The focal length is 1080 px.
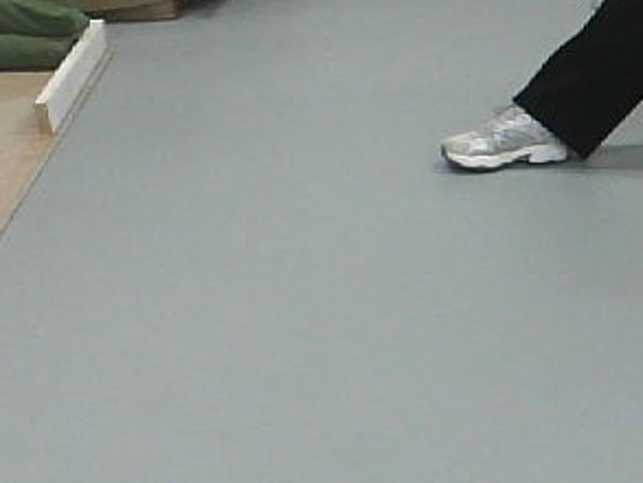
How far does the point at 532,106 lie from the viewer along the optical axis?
2350 millimetres

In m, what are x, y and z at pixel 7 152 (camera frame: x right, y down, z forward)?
(-0.711, -0.200, 2.530)

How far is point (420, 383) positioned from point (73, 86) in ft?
4.897

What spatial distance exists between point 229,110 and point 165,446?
4.373 ft

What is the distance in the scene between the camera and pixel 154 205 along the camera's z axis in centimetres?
228.9

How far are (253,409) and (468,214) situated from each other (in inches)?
29.75

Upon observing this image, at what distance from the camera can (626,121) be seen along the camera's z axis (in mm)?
2588

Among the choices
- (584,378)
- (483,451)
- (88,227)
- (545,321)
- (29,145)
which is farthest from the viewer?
(29,145)

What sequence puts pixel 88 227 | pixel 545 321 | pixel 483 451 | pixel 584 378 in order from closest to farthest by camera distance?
pixel 483 451, pixel 584 378, pixel 545 321, pixel 88 227

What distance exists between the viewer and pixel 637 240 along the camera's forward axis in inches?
81.79

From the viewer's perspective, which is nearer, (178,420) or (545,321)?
(178,420)

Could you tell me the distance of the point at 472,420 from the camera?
1602mm

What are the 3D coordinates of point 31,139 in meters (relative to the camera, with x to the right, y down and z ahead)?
(-0.672, -0.236, 2.590)

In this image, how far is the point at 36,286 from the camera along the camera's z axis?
6.570ft

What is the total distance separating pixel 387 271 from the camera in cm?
201.2

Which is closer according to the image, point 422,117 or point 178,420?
point 178,420

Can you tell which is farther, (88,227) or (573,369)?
(88,227)

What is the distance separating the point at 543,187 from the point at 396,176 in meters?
0.317

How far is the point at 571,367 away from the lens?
1.712 metres

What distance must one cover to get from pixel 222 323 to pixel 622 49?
1.033 meters

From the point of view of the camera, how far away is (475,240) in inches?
82.75

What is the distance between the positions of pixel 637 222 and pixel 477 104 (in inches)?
27.55

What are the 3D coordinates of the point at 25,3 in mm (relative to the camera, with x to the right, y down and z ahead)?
(-780, -627, 2967)
